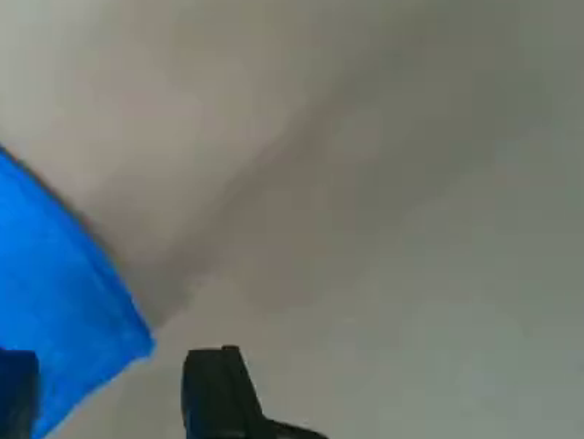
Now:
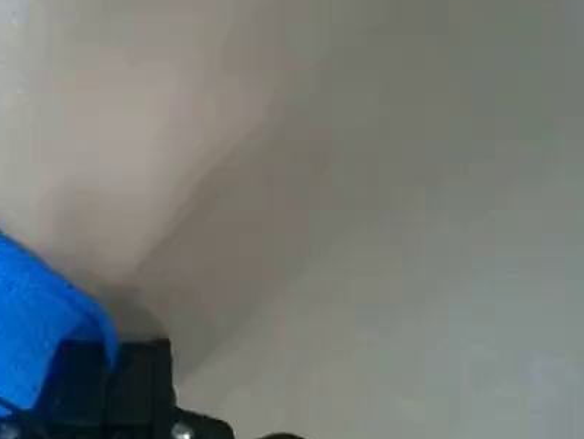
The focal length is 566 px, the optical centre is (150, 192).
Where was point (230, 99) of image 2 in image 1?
[264, 105]
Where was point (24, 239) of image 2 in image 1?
[77, 203]
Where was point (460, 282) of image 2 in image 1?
[434, 279]
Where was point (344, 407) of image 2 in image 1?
[326, 379]
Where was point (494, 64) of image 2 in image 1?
[479, 101]
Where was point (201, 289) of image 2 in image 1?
[219, 262]
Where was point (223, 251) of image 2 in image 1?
[242, 231]
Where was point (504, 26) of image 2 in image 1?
[489, 72]
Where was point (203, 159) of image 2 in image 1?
[235, 152]
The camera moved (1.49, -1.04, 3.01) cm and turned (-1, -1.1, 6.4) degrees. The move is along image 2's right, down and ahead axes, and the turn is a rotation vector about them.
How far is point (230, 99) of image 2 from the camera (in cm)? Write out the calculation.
Same point in image 1: (264, 105)
Lens distortion: small
Without the rotation = (264, 105) rotated by (1, 1.1, -6.4) degrees = (265, 82)
Disparity in x = 265 − 230 = 35 px
Pixels from centre = 265 − 150 = 115 px
Depth = (focal length × move right − pixels from centre × move ahead) ÷ disparity = (566 × 1.49 − 115 × 3.01) ÷ 35 = (843.34 − 346.15) ÷ 35 = 497.19 ÷ 35 = 14.2 cm
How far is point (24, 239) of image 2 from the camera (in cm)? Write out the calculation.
Same point in image 1: (77, 203)
Lens distortion: small
Without the rotation = (77, 203) rotated by (1, 1.1, -6.4) degrees = (89, 201)
Disparity in x = 89 − 24 = 65 px
Pixels from centre = 89 − 150 = -61 px
Depth = (focal length × move right − pixels from centre × move ahead) ÷ disparity = (566 × 1.49 − (-61) × 3.01) ÷ 65 = (843.34 − (-183.61)) ÷ 65 = 1026.95 ÷ 65 = 15.8 cm
